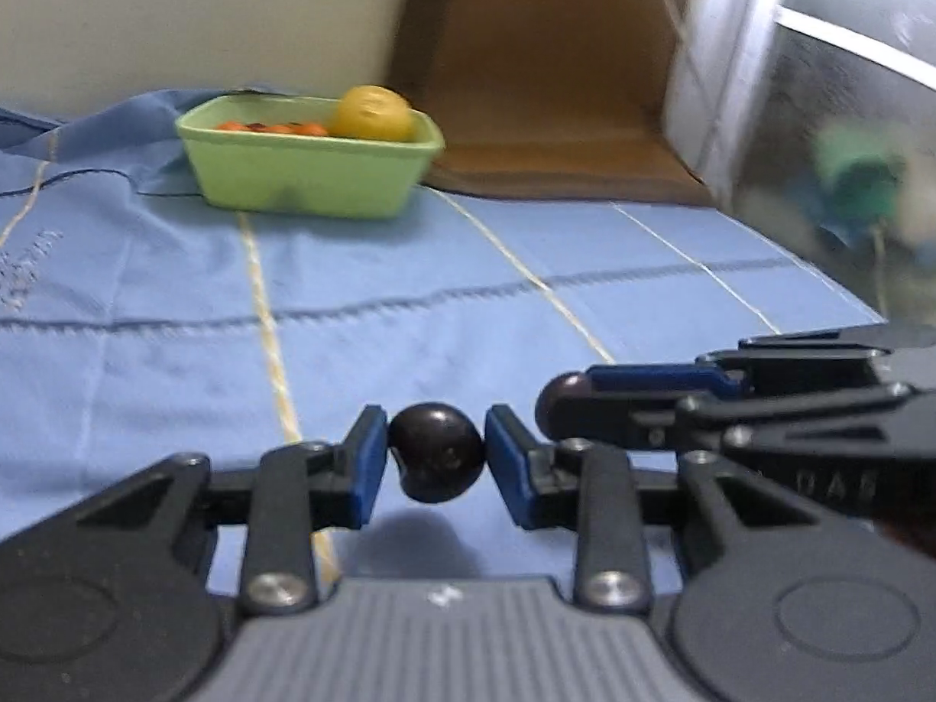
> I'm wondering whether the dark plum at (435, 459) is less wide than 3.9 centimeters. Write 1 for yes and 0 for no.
1
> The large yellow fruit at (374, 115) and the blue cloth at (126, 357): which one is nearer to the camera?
blue cloth
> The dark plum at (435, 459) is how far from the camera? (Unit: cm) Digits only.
14
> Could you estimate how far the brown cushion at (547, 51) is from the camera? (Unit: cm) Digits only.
53
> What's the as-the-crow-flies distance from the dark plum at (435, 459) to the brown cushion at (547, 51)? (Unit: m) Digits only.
0.49
